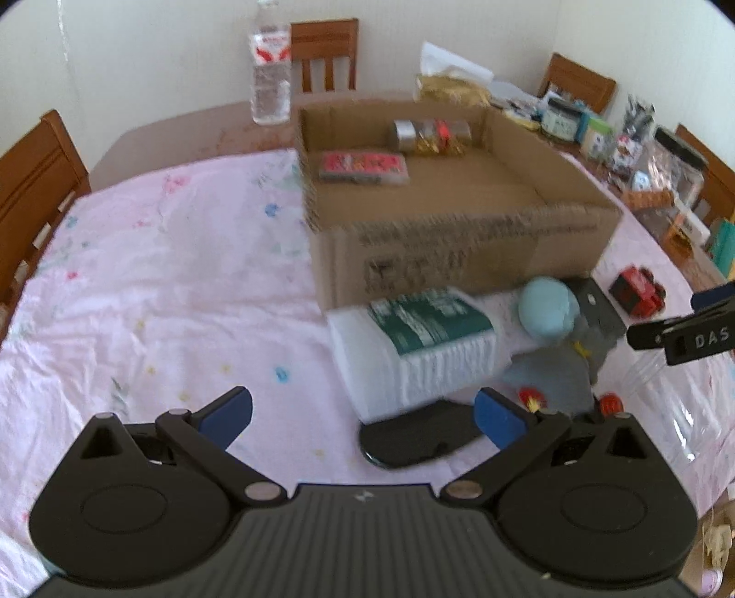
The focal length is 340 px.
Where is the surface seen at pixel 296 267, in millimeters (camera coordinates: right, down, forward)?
(-51, -32, 260)

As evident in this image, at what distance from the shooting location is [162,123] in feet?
1.661

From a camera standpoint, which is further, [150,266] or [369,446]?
[150,266]

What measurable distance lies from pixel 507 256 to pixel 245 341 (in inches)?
7.30

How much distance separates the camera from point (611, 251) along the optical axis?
11.80 inches

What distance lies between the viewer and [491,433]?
0.117m

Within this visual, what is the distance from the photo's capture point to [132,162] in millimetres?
404

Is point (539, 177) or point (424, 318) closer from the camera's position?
point (424, 318)

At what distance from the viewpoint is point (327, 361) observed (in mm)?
210

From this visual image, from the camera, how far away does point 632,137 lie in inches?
15.45

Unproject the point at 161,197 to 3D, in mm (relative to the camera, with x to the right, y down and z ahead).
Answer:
(-227, -126, 323)

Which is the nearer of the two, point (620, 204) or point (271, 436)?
point (271, 436)

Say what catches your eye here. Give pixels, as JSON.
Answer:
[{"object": "water bottle", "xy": [271, 69]}]

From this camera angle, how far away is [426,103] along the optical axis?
349 millimetres

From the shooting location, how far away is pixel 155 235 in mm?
281

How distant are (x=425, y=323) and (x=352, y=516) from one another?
0.123 metres

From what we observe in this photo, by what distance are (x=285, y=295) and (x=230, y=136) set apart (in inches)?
13.51

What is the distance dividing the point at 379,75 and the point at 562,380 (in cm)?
134.2
